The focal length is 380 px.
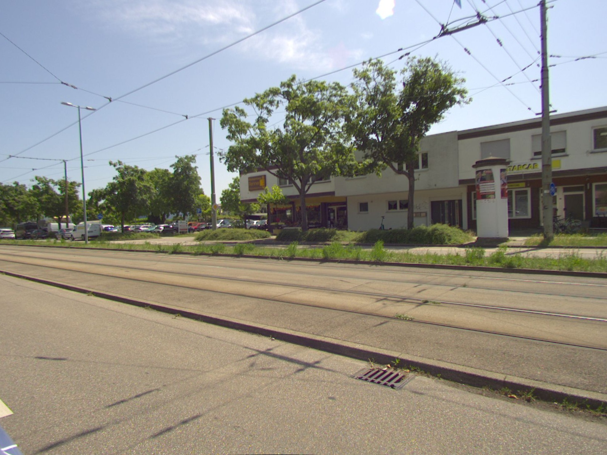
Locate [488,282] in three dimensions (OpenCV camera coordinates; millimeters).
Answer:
(3970, 1154, 8474)

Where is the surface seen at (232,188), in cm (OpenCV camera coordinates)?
(-1258, -669, 6643)

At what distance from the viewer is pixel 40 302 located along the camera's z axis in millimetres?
7817

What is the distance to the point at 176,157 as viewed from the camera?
45.9 m

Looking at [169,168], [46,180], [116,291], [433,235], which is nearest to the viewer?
[116,291]

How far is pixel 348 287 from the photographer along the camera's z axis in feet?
27.1

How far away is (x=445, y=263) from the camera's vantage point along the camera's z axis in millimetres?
10664

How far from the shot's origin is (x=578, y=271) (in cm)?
873

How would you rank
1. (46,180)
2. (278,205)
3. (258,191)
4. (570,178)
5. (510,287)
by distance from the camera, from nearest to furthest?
(510,287)
(570,178)
(278,205)
(258,191)
(46,180)

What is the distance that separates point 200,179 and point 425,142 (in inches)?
1104

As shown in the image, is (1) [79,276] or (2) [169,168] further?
(2) [169,168]

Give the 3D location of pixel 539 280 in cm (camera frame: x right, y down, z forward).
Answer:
(510, 111, 858)

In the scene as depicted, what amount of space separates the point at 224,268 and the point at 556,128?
2195 centimetres

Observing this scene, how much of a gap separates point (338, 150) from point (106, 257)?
57.0 feet

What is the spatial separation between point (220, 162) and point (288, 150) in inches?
201

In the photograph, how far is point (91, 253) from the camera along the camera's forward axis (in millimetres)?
21967

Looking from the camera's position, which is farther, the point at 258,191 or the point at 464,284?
the point at 258,191

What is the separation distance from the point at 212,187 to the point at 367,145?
1653 centimetres

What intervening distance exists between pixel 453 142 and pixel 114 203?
120 feet

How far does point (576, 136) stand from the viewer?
23023 millimetres

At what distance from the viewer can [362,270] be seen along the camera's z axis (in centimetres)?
1104

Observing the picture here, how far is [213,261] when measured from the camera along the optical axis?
1474 cm

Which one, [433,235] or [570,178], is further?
[570,178]
